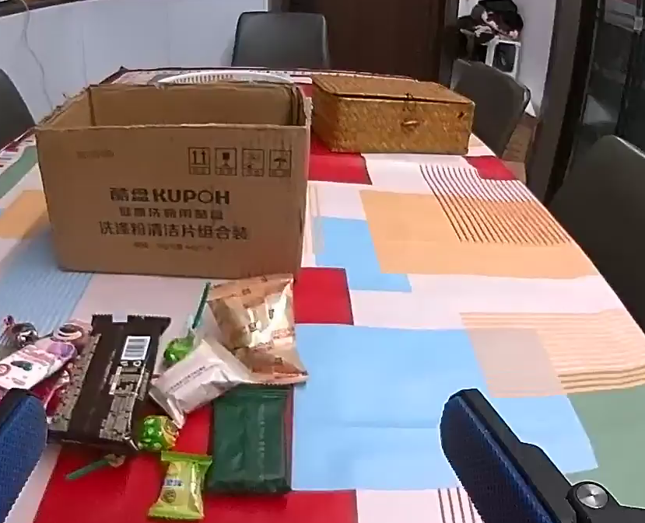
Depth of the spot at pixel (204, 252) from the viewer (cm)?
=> 41.8 cm.
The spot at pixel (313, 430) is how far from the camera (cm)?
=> 30.8 cm.
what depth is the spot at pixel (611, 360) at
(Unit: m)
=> 0.384 m.
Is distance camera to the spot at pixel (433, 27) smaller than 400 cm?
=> Yes.
